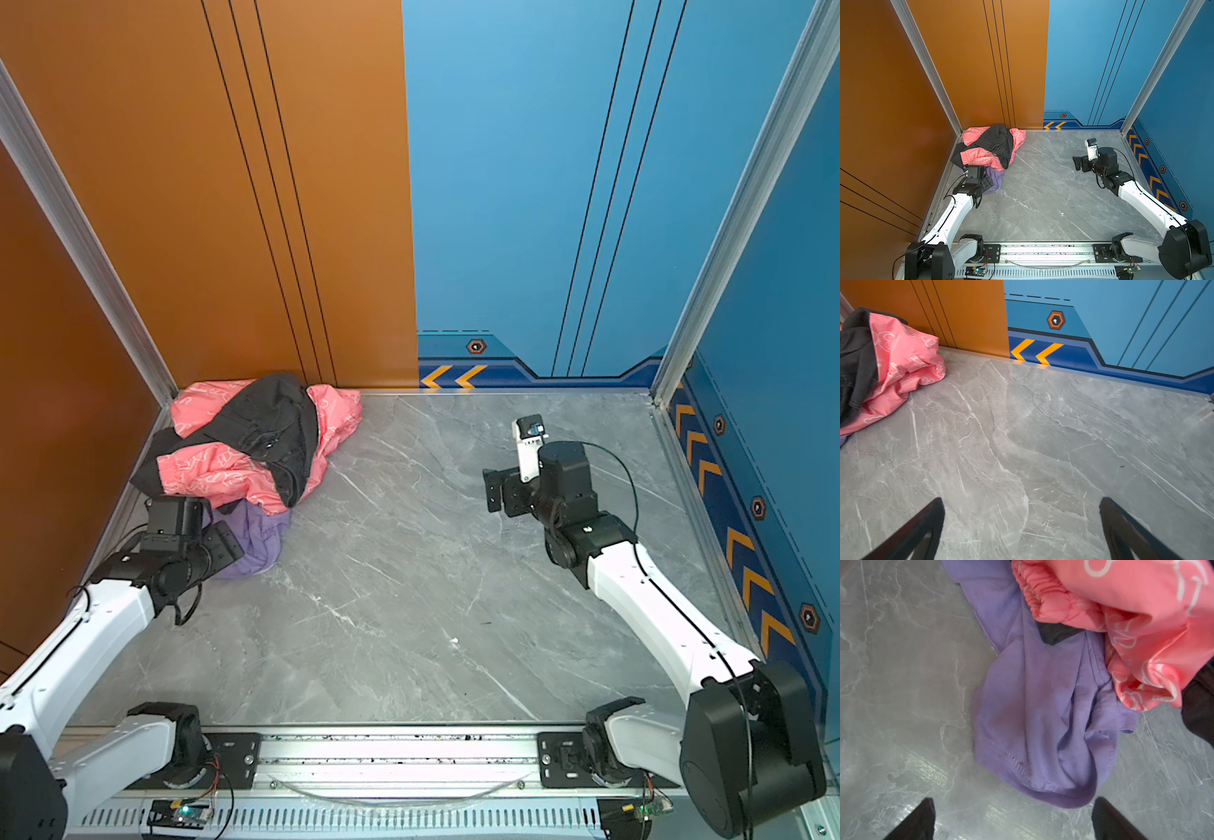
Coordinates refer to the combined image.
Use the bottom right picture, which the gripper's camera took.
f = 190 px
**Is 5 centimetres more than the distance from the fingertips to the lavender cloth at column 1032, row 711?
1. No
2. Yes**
1.

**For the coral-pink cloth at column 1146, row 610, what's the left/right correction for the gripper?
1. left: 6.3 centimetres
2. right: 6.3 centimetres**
2.

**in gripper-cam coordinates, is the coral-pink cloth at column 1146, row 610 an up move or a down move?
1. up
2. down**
1.

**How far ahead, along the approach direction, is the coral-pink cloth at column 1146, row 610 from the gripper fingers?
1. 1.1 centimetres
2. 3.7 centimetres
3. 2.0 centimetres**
2.

